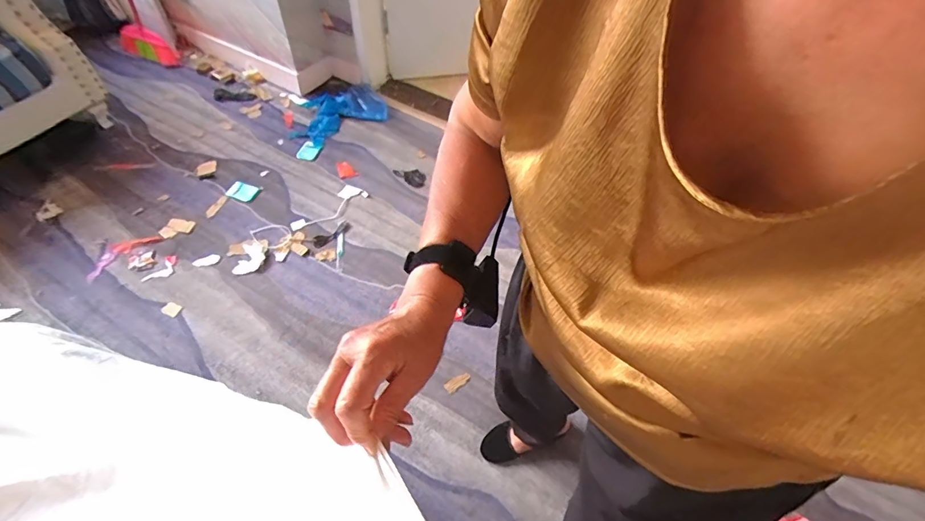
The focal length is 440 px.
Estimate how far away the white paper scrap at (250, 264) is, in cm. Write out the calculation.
Endpoints: (232, 273), (263, 245)
Physical size ≈ 13.9 cm
Apparent size = √((263 - 232)² + (273 - 245)²) = 42 px
Distance from the camera = focal length · physical size / apparent size = 440 · 13.9 / 42 = 145.6 cm
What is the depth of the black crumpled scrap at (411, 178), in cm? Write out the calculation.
Endpoints: (394, 169), (420, 188)
Physical size ≈ 13.0 cm
Apparent size = √((420 - 394)² + (188 - 169)²) = 32 px
Distance from the camera = focal length · physical size / apparent size = 440 · 13.0 / 32 = 178.8 cm
